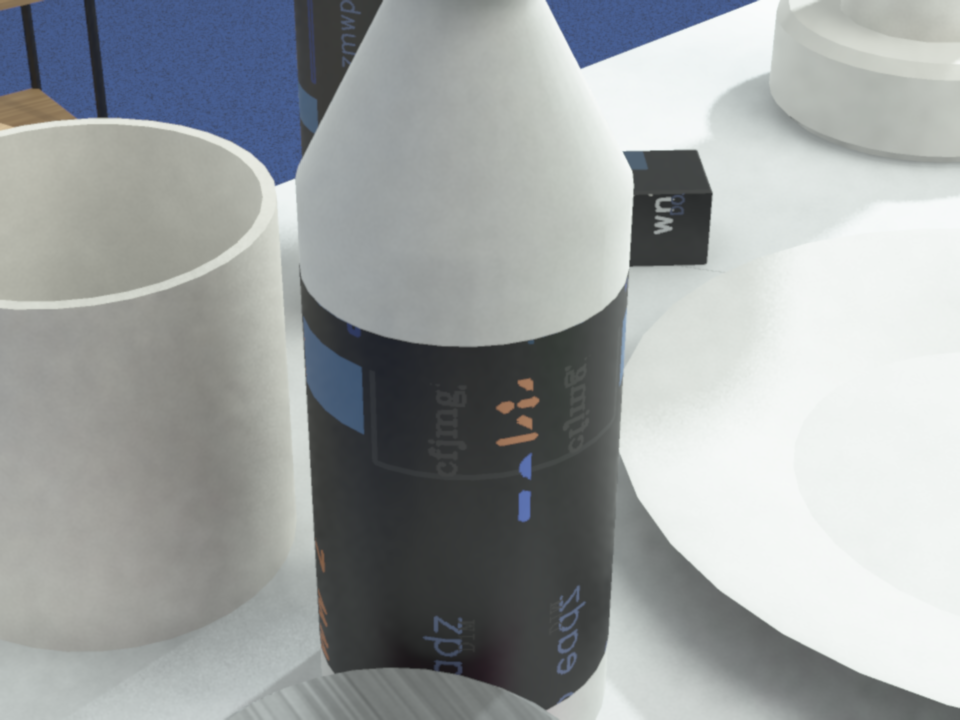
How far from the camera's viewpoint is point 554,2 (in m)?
2.945

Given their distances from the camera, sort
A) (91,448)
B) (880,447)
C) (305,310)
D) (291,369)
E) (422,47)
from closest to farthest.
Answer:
(422,47) → (305,310) → (91,448) → (880,447) → (291,369)

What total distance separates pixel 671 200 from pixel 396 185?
240 mm

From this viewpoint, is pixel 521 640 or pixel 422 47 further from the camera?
pixel 521 640

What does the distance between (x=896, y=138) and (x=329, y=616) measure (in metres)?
0.313

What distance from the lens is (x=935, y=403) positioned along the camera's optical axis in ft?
1.567

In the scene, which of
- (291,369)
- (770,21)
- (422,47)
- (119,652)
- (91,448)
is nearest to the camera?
(422,47)

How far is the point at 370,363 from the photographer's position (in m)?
0.320

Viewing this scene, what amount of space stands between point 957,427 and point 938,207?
0.428 feet

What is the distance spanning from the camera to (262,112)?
258.7 cm

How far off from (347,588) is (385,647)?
1.4 centimetres

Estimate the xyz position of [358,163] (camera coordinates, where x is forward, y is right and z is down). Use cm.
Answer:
(30.9, -2.0, -3.3)

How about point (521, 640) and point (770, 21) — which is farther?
point (770, 21)

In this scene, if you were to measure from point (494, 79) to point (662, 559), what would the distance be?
16.3 centimetres

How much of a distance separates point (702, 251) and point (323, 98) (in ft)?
0.431

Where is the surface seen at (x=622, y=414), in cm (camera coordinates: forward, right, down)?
(44.7, 3.5, 1.3)

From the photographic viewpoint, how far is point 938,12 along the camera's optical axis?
0.596 meters

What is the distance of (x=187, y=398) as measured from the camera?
0.376 meters

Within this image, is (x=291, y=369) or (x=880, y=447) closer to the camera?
(x=880, y=447)

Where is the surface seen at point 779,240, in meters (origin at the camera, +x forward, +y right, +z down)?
(0.560, 0.092, -0.037)

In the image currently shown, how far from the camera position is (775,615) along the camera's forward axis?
1.261ft

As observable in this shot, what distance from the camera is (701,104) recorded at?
644mm

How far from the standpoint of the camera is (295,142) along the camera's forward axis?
98.64 inches
